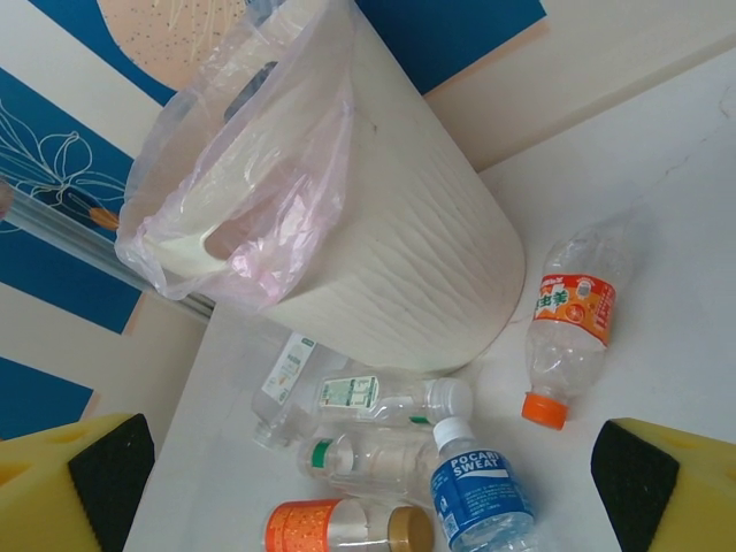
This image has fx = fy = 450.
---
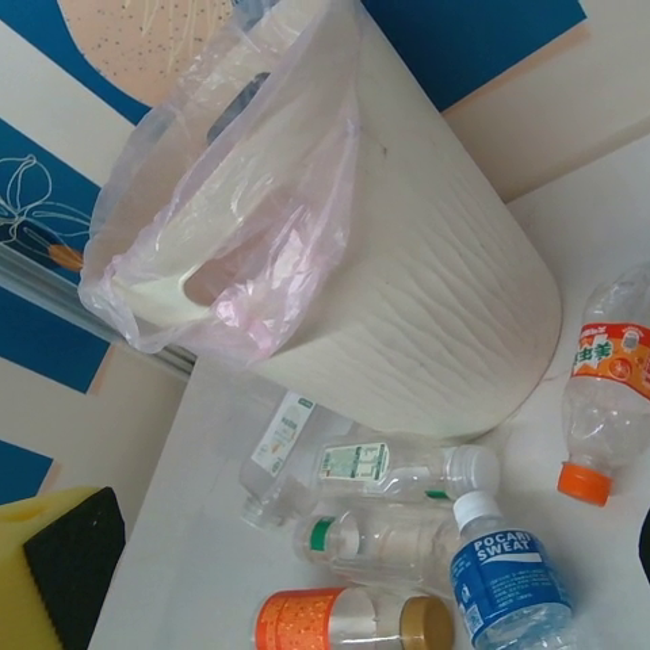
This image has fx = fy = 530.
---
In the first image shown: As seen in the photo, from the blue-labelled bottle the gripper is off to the left.
